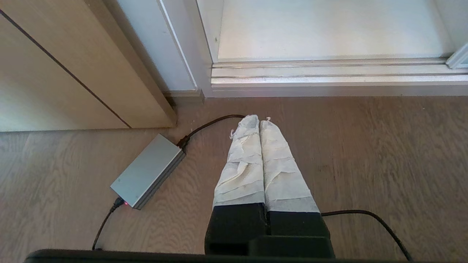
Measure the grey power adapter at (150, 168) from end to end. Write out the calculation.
True size ≈ 20.4 cm
Edge pixels: (123, 199), (173, 144)
Size in pixels = sqrt((173 - 123)^2 + (199 - 144)^2) = 74 px
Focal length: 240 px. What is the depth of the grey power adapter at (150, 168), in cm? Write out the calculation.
Distance from the camera = focal length * true size / size in pixels = 240 * 20.4 / 74 = 66.2 cm
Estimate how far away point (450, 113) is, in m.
0.760
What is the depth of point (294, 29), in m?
0.866
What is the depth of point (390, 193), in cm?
67.4
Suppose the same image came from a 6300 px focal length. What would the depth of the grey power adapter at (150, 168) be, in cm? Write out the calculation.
Distance from the camera = focal length * true size / size in pixels = 6300 * 20.4 / 74 = 1736.8 cm
